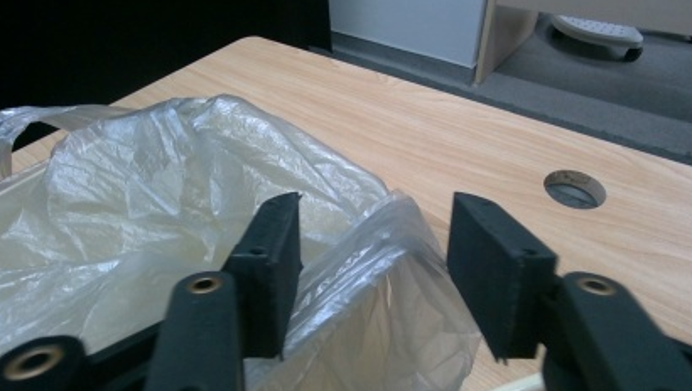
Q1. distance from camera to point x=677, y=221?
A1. Around 294 mm

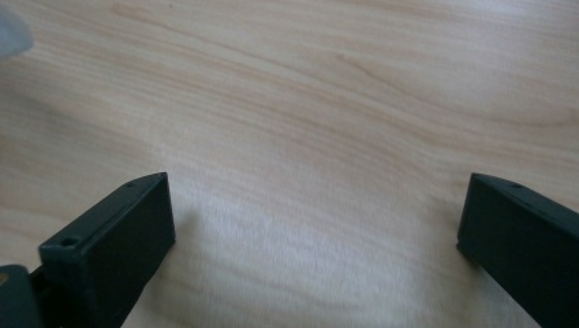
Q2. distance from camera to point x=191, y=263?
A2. Around 92 mm

